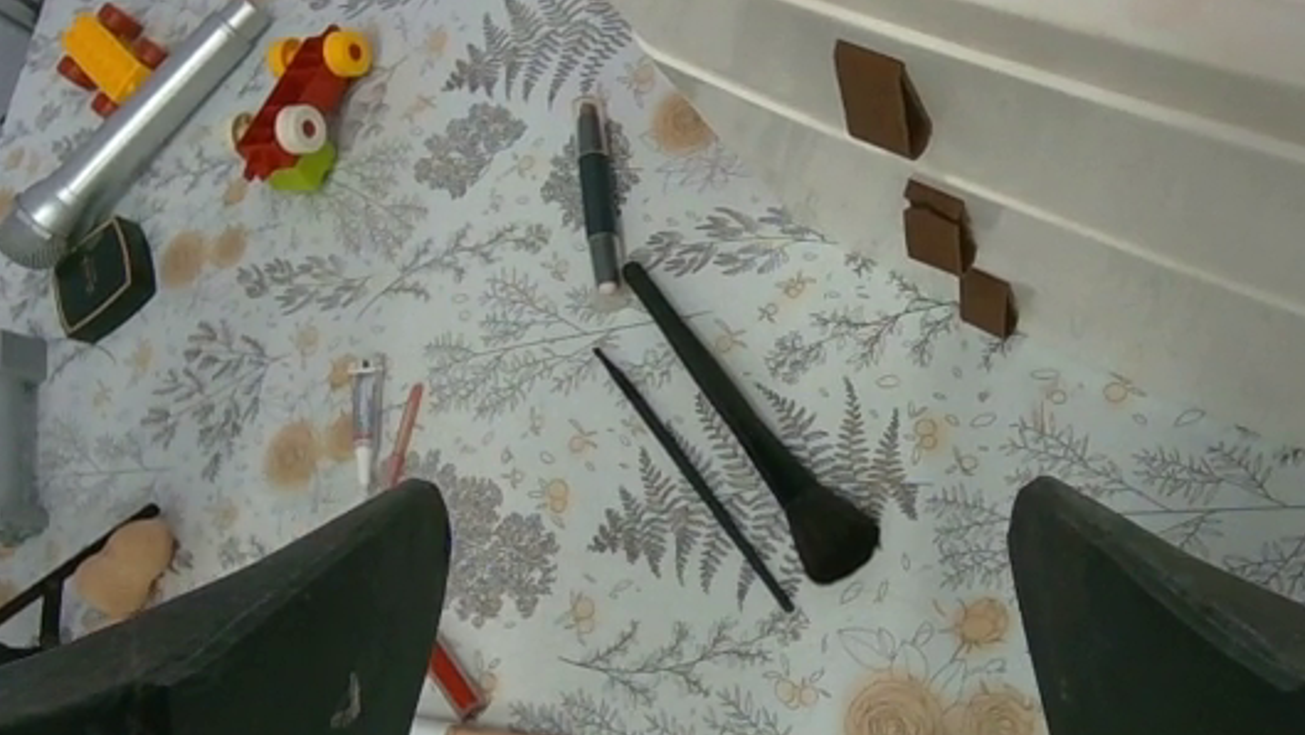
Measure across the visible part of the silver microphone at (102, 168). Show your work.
Physical size ≈ 23.3 cm
Endpoints: (8, 258), (264, 16)
Size in the image = sqrt((264 - 8)^2 + (258 - 16)^2) = 352 px
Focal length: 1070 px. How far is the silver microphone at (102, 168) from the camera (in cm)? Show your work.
Distance from the camera = focal length * physical size / size in the image = 1070 * 23.3 / 352 = 70.8 cm
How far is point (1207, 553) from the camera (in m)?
0.399
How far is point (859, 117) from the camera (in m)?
0.286
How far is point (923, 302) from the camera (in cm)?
47.3
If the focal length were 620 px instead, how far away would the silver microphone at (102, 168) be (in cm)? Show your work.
Distance from the camera = focal length * physical size / size in the image = 620 * 23.3 / 352 = 41.0 cm
